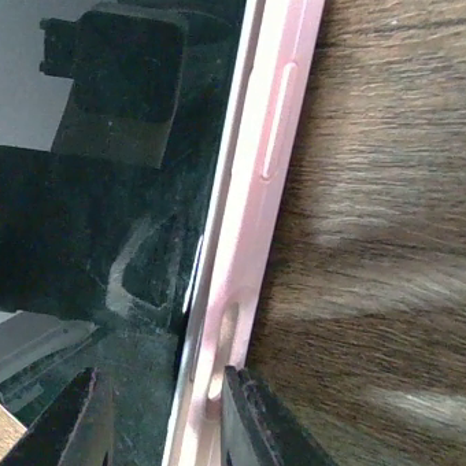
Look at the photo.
Input: The phone at <150, 10> is the target. How far do I shift sideways and vertically to align?
Output: 0.3 cm to the left, 6.4 cm up.
Input: What advance is still needed to bring the fingertips level with the phone at <150, 10>?
Output: 2.4 cm.
